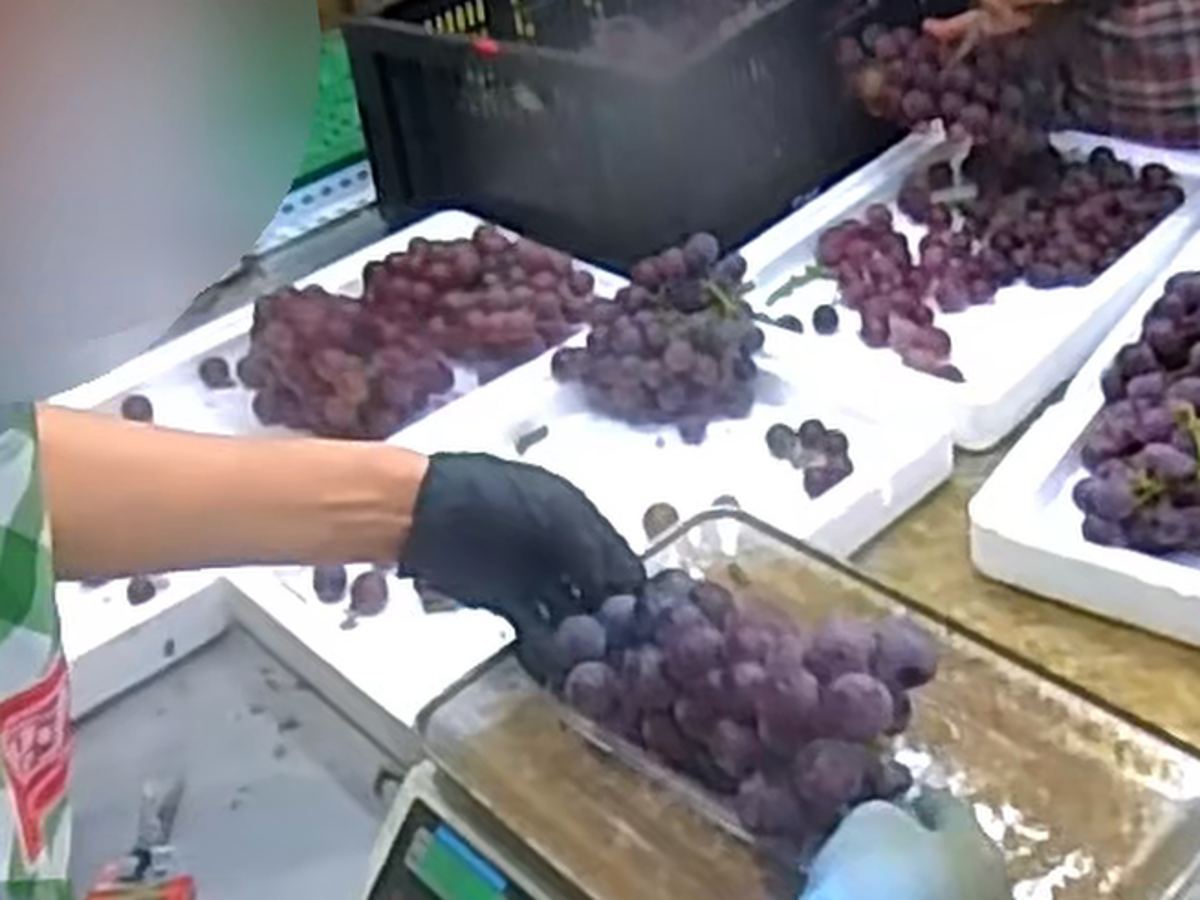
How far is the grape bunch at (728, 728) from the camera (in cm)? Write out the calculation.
Edge pixels: (519, 637), (909, 723)
True size: about 18.4 cm
Apparent size = sqrt((909 - 519)^2 + (723 - 637)^2) = 399 px
Focal length: about 1480 px
Distance from the camera = focal length * true size / apparent size = 1480 * 18.4 / 399 = 68.3 cm
